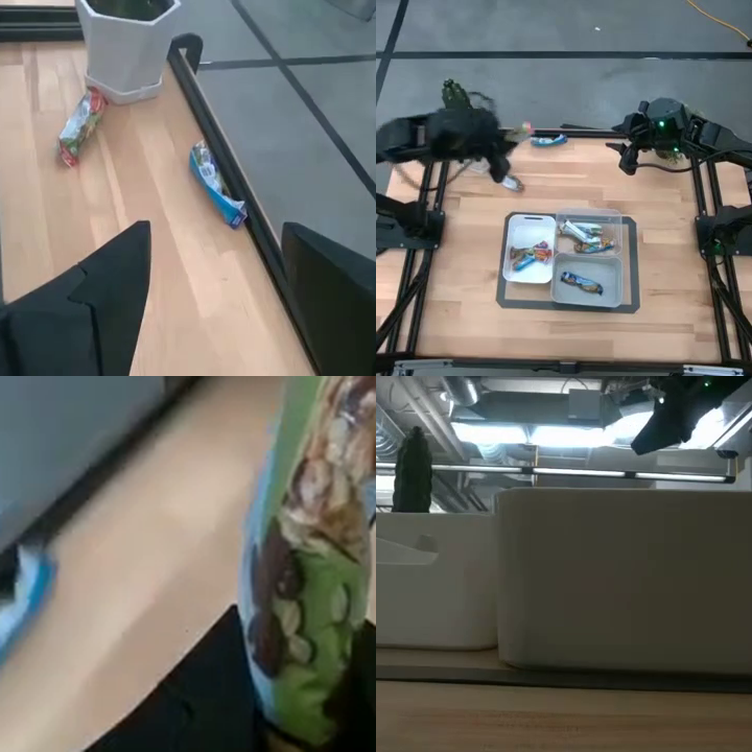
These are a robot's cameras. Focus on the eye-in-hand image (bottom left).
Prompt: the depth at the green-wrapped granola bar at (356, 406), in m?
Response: 0.074 metres

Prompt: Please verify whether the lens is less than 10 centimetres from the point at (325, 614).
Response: yes

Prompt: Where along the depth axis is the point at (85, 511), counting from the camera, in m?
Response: 0.573 metres

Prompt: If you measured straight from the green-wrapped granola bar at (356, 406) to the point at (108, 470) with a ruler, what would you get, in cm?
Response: 52.9 centimetres

